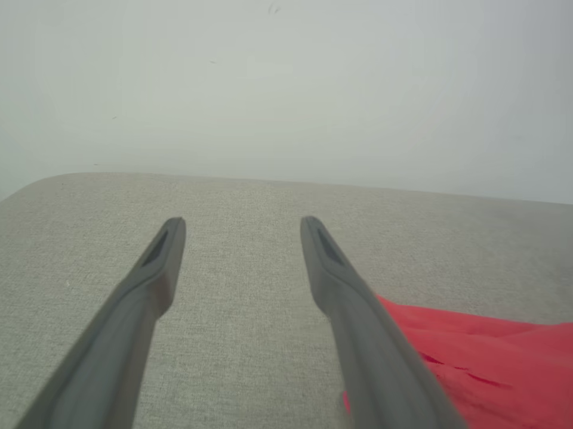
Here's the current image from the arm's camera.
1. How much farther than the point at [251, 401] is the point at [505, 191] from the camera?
518 millimeters.
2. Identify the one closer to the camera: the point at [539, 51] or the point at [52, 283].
The point at [52, 283].
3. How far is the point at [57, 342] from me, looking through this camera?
206 millimeters.
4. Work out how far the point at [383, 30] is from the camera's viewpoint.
523 millimeters.
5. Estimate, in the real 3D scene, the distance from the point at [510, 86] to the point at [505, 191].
243 millimeters.
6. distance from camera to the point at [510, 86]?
589 millimeters.
